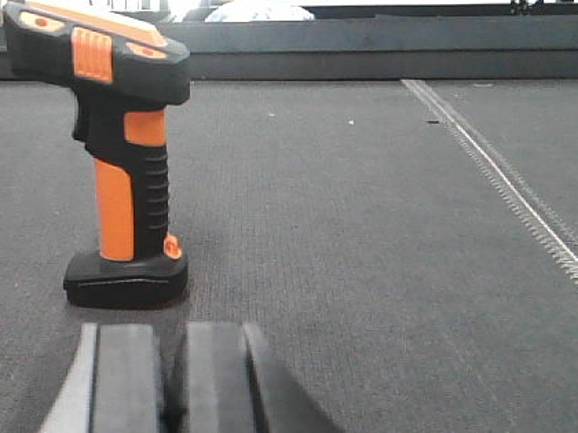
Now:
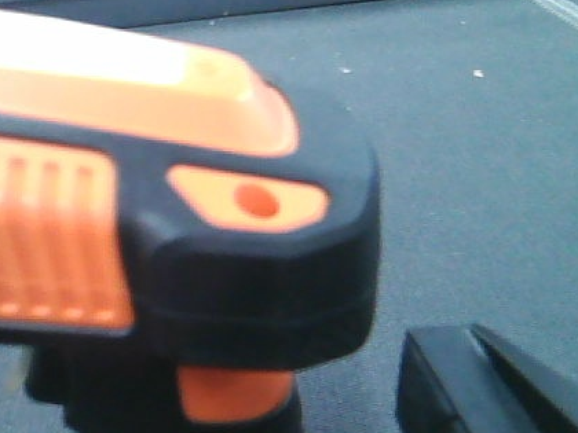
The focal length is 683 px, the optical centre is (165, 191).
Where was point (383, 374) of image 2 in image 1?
[236, 230]
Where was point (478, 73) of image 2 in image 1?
[351, 122]
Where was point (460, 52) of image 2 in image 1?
[347, 112]
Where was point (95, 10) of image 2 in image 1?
hidden
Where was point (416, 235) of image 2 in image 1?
[277, 186]
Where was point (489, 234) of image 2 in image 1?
[316, 188]
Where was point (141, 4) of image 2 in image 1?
hidden
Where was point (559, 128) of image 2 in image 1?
[382, 150]
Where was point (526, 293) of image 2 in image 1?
[321, 209]
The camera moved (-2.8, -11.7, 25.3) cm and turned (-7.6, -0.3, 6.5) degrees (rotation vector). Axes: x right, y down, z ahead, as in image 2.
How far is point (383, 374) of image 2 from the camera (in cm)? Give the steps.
Same point in image 1: (236, 230)
Lens distortion: small
Without the rotation = (236, 230) rotated by (7.6, 0.3, -6.5) degrees = (239, 131)
Shift in y = 131 - 374 = -243 px
Pixels from centre = 131 - 191 = -60 px
Depth = (focal length * move down - pixels from centre * move ahead) / shift = (683 * (-11.7) - (-60) * 25.3) / (-243) = (-7991.1 - (-1518)) / (-243) = -6473.1 / (-243) = 26.6 cm
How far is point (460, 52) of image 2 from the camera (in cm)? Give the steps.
Same point in image 1: (347, 112)
Lens distortion: small
Without the rotation = (347, 112) rotated by (7.6, 0.3, -6.5) degrees = (340, -3)
Shift in x = 340 - 460 = -120 px
Pixels from centre = 340 - 165 = 175 px
Depth = (focal length * move right - pixels from centre * move ahead) / shift = (683 * (-2.8) - 175 * 25.3) / (-120) = (-1912.4 - 4427.5) / (-120) = -6339.9 / (-120) = 52.8 cm
